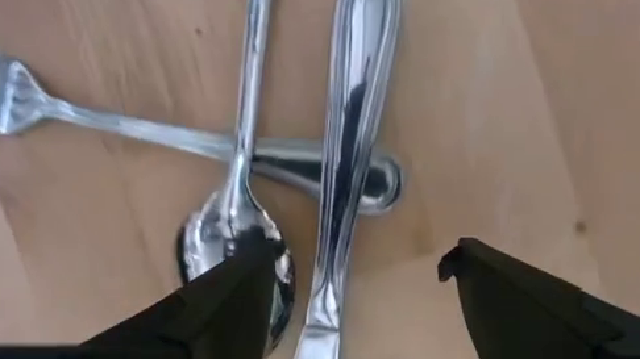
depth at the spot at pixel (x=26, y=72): 0.146 m
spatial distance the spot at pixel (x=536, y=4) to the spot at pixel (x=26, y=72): 0.167 m
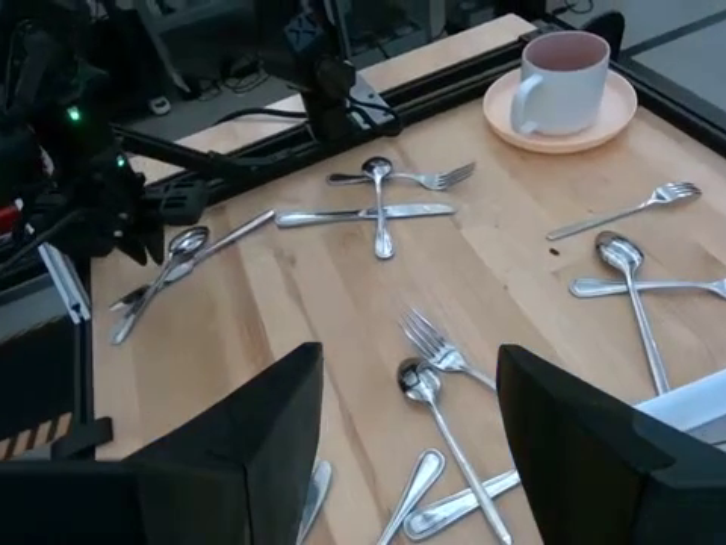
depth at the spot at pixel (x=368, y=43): 2.363 m
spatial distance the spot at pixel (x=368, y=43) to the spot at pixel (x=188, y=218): 2.167 m
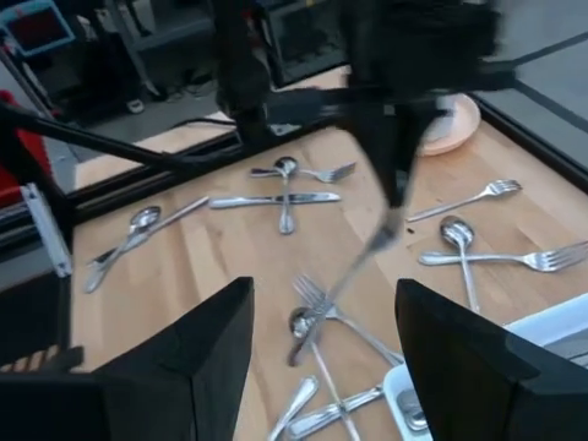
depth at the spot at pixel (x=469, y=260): 0.501 m
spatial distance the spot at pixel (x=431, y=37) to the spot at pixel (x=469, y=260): 0.353 m
